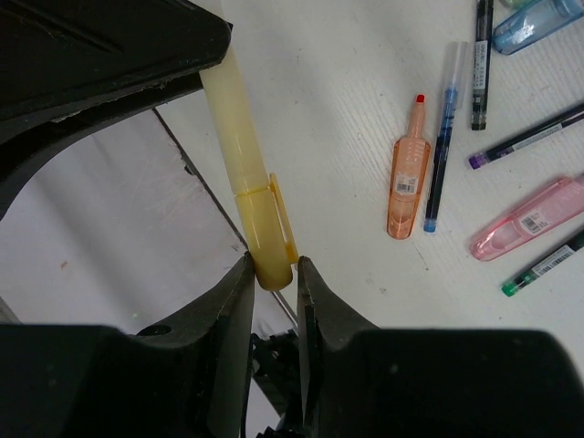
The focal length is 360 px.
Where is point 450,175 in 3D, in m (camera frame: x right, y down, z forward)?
(0.124, -0.038, 0.278)

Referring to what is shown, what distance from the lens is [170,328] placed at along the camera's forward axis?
0.243 ft

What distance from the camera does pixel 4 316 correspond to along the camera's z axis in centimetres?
73.7

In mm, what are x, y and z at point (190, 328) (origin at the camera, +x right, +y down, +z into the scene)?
(-21, 22, 74)

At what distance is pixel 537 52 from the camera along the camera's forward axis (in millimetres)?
229

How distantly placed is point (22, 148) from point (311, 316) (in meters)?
0.127

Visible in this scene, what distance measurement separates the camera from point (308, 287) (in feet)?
0.340

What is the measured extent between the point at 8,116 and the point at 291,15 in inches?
9.42

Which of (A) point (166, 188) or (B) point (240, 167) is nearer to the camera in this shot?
(B) point (240, 167)

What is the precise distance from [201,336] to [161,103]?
11.4cm

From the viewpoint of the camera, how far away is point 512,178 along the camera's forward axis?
26.2cm

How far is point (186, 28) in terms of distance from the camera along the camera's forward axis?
115 mm

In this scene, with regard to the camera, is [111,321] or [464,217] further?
[111,321]

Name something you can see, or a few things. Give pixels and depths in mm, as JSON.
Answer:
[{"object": "green-tipped pen", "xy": [543, 265], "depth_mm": 267}, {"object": "purple-tipped pen", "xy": [525, 140], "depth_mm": 243}]

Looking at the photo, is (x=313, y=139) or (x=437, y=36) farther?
(x=313, y=139)

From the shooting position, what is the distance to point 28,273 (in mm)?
621

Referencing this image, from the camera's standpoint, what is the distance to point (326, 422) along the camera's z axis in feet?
0.158

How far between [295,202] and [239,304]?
256 mm
